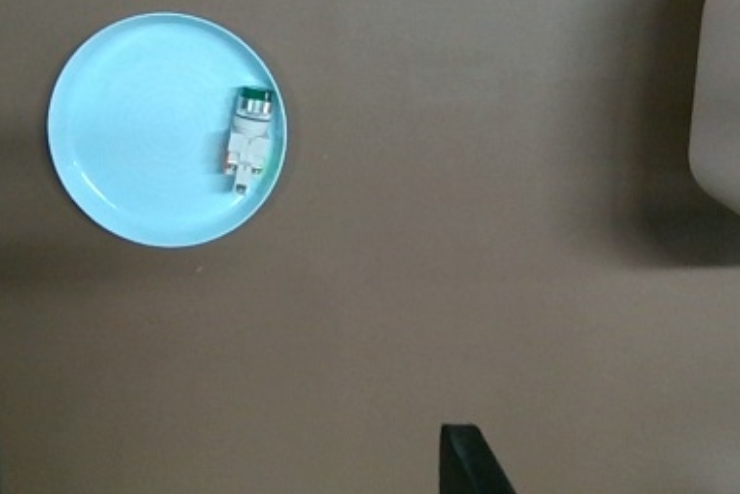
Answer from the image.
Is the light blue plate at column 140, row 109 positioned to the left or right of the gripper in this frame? left
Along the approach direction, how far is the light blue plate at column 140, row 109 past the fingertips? approx. 17.1in
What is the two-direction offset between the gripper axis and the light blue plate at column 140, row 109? 3.6in to the left, 2.5in up
